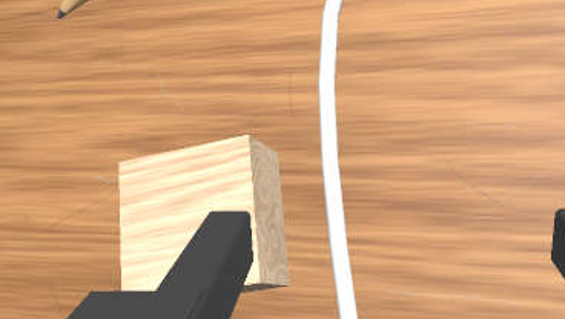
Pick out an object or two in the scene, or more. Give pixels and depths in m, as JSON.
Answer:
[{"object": "block", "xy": [185, 198], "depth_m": 0.193}]

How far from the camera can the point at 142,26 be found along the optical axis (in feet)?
0.81

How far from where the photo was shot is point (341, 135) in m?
0.20

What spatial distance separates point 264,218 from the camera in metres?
0.19

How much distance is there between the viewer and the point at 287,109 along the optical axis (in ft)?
0.70

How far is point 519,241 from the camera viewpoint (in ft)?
0.56

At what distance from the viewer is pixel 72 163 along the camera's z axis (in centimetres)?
24.3
